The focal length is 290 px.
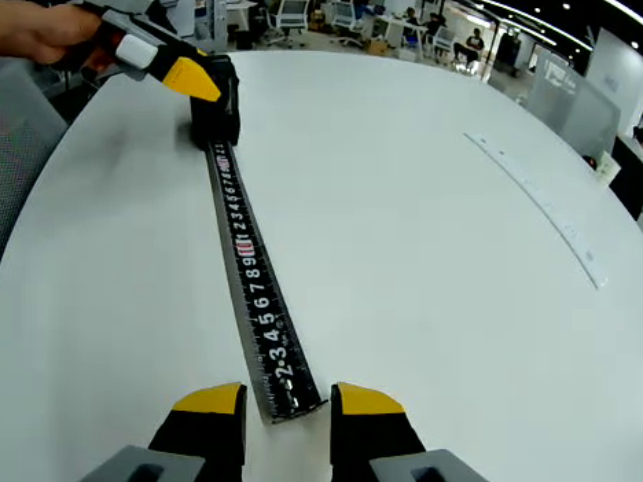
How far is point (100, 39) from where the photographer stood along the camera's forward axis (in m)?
0.136

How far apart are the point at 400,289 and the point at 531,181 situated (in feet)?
1.070

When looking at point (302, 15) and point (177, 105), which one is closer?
point (177, 105)

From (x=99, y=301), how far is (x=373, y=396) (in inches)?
6.33

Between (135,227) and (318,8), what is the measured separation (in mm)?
5131

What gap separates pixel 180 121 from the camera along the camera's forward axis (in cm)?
28.6

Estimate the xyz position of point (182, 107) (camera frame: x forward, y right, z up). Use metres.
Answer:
(0.313, -0.174, 0.172)

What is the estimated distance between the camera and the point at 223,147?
0.799 ft

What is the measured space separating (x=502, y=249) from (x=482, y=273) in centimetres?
4.8

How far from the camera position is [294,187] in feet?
0.765

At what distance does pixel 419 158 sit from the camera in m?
0.304

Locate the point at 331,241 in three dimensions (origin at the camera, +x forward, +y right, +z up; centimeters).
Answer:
(20.1, 0.7, 0.0)

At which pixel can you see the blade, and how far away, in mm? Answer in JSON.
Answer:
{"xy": [252, 269], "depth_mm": 160}

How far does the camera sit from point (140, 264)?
6.33 inches

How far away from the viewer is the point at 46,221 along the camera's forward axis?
0.163 meters

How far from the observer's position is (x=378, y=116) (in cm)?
36.4

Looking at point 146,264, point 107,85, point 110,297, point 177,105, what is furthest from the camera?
point 107,85

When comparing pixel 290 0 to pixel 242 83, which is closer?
pixel 242 83

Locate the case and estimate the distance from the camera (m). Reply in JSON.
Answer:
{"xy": [215, 118], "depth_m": 0.239}
